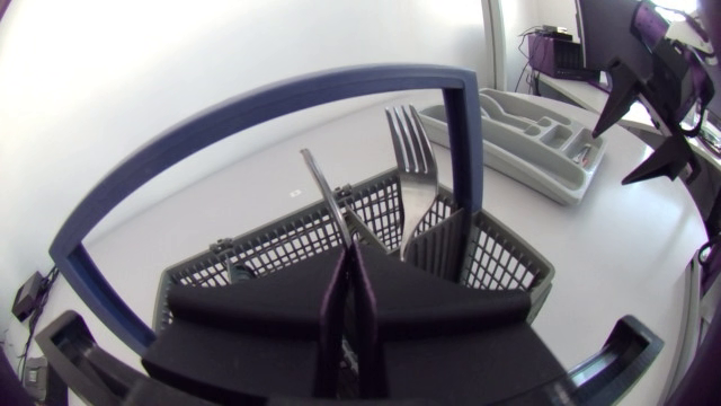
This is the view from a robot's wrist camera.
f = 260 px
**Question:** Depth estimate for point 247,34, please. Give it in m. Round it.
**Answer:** 0.51

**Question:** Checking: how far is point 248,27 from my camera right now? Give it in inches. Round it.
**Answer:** 20

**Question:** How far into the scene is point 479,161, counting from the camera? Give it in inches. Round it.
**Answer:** 5

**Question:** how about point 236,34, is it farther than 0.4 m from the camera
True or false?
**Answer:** True.

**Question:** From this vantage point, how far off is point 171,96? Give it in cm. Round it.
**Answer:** 47

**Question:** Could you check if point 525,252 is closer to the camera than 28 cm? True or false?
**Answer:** True.

